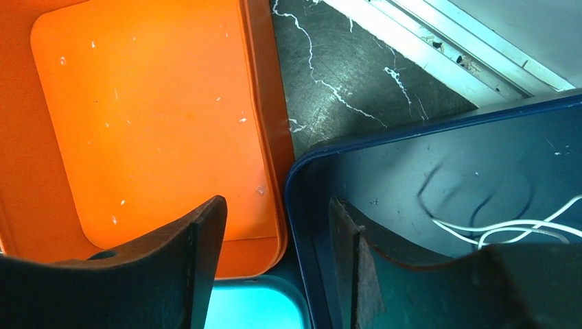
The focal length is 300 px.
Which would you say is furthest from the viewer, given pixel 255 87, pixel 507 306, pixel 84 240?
pixel 84 240

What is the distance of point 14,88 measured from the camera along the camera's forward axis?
0.205 metres

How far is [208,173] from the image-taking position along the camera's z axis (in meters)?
0.213

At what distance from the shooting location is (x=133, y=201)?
0.750 feet

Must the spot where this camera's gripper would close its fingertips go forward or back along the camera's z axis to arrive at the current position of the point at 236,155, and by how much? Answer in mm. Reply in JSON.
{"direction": "forward", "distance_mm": 58}

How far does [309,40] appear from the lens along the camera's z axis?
18.7 centimetres

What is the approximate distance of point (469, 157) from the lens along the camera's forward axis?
182 mm

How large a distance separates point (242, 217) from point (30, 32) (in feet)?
0.679

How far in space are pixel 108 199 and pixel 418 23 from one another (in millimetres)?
253

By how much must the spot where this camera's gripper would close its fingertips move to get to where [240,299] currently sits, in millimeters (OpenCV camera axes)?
(-20, 54, 11)

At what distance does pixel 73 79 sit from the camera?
0.218 meters

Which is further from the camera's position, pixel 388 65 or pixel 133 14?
pixel 133 14

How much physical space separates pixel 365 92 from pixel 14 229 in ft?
0.798

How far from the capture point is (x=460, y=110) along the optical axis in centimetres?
18.0

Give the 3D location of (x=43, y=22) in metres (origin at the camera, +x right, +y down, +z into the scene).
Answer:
(-0.180, -0.105, 0.214)

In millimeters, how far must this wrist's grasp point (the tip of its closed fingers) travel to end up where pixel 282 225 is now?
13

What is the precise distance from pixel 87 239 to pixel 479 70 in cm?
31.1

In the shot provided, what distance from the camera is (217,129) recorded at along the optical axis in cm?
20.7

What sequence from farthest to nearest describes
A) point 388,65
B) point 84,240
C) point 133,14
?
point 84,240
point 133,14
point 388,65

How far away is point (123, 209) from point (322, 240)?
156mm

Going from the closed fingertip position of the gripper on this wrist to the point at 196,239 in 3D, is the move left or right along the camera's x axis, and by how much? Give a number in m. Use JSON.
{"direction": "left", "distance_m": 0.025}

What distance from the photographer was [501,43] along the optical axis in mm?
174

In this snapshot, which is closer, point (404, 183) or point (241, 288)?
point (241, 288)

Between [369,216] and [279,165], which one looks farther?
[369,216]

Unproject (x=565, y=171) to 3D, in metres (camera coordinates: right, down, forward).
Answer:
(0.162, 0.002, 0.174)

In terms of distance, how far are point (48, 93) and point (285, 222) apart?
21.2 centimetres

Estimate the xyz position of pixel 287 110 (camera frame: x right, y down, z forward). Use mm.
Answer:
(-2, -38, 197)
